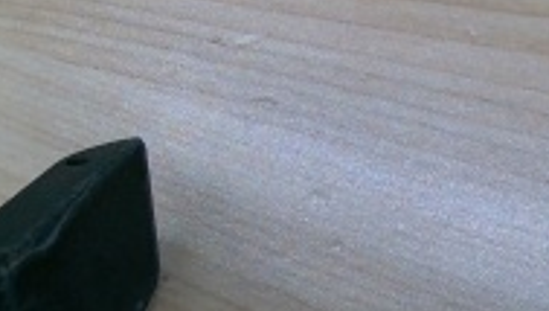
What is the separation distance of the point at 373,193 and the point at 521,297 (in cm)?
2.9

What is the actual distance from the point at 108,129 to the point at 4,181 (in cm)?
1.9

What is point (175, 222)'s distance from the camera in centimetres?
10.8

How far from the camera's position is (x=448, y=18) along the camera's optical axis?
119mm

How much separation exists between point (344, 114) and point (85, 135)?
4.6cm

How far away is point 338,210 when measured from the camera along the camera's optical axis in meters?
0.105

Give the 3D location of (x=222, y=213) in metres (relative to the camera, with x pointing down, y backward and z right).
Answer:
(0.010, -0.108, -0.008)

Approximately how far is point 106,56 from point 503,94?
75 millimetres

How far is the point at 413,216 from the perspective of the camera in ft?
0.337

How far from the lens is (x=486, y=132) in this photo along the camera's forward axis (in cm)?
10.8

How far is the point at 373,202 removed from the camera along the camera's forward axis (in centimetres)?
10.5

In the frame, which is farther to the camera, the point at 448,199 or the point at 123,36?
the point at 123,36

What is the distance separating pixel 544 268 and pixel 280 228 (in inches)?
1.70

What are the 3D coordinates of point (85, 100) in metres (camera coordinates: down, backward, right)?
(-0.010, -0.121, -0.034)

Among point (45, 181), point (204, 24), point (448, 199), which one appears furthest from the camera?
point (204, 24)

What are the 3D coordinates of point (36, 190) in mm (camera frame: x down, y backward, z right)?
(4, -80, -28)

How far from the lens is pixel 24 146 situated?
0.389ft

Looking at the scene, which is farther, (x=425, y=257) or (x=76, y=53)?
(x=76, y=53)

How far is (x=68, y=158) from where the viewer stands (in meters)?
0.089

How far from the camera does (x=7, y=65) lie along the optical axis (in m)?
0.127

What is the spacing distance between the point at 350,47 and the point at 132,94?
0.135 feet

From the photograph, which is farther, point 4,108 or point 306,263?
point 4,108

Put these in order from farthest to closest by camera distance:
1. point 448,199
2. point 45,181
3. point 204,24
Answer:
point 204,24
point 448,199
point 45,181
